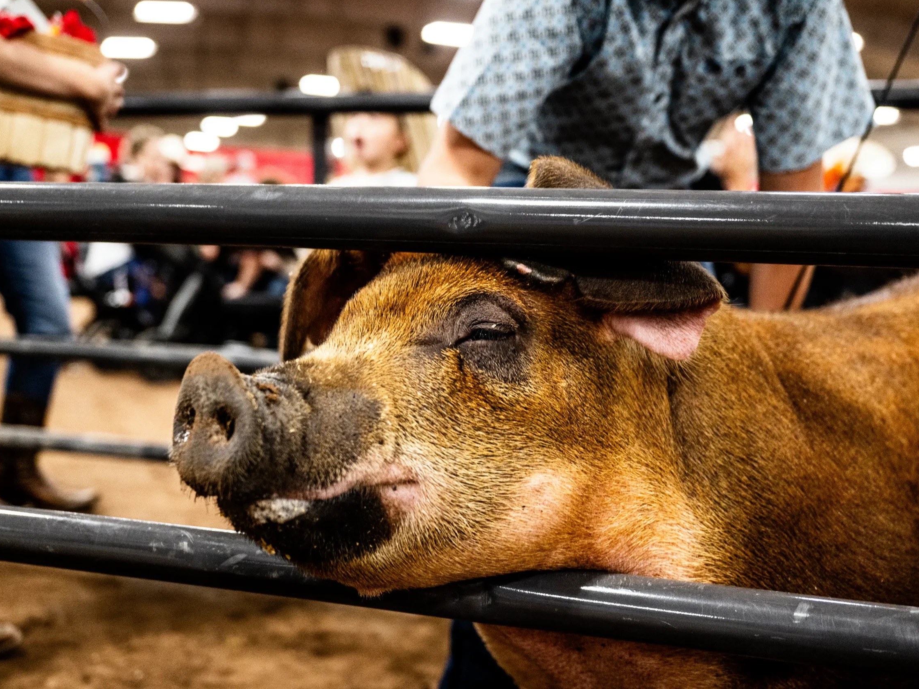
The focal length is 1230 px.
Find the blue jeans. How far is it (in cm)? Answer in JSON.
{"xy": [18, 291], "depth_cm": 301.9}
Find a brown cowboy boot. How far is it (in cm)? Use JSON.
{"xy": [26, 469], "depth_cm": 310.9}
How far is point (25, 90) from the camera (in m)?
2.109
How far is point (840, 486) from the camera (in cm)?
179.1
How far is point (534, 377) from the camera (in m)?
1.643
